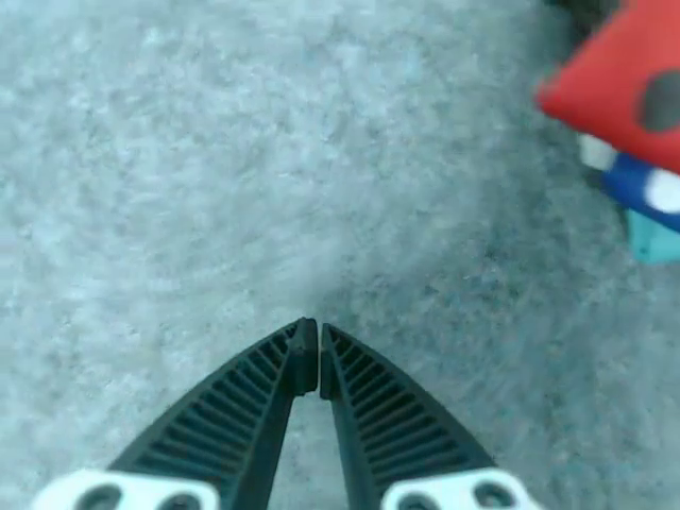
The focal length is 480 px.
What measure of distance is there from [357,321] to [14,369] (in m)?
0.10

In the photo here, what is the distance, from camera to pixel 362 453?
8.7 cm

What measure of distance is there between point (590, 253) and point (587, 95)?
2.56 inches

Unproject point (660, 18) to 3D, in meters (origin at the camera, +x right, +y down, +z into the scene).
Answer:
(0.051, -0.039, 0.078)

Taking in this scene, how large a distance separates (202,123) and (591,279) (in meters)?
0.12

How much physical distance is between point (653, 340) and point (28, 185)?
18.8 cm

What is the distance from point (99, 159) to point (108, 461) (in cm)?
8.9

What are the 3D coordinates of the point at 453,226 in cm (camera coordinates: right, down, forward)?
(3.0, -0.8, 13.9)

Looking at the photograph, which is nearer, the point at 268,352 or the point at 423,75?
the point at 268,352

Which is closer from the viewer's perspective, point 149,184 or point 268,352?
point 268,352

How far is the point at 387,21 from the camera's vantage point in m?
0.15

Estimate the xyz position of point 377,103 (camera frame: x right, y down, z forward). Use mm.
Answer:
(8, -46, 144)

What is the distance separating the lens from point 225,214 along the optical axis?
143 millimetres

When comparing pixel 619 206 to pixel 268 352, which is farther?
pixel 619 206

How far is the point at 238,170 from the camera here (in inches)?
5.67

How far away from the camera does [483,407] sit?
133mm

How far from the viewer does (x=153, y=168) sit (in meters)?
0.14

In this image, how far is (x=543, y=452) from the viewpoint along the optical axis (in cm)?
13.1

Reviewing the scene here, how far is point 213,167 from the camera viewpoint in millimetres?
145

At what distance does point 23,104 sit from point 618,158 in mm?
166

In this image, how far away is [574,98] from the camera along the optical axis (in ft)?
0.28
